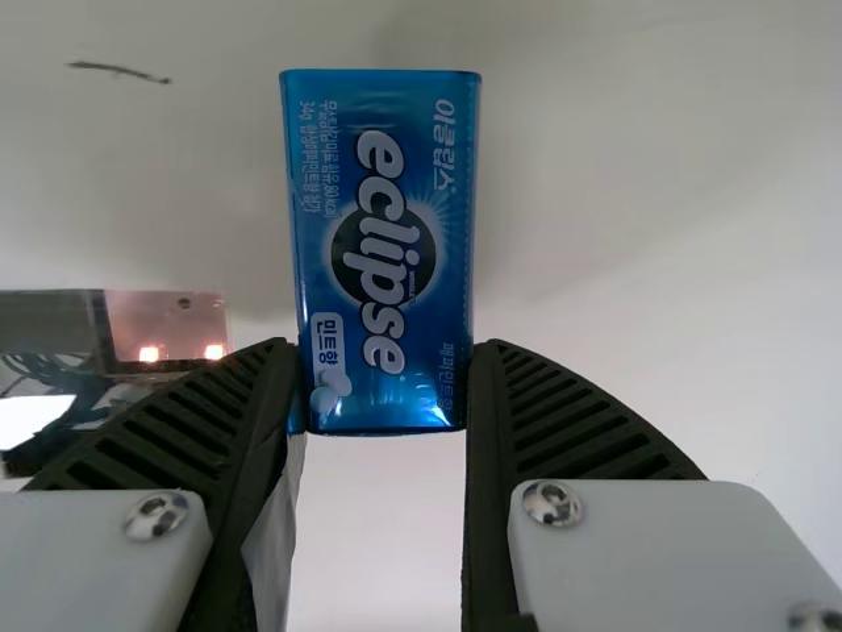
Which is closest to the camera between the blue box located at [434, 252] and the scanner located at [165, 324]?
blue box

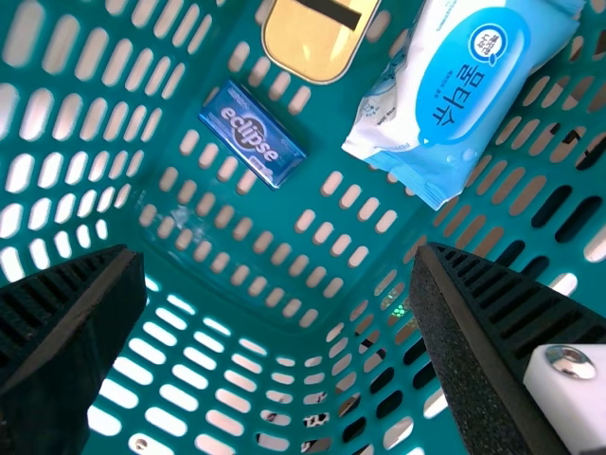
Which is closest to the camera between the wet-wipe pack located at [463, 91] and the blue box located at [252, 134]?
wet-wipe pack

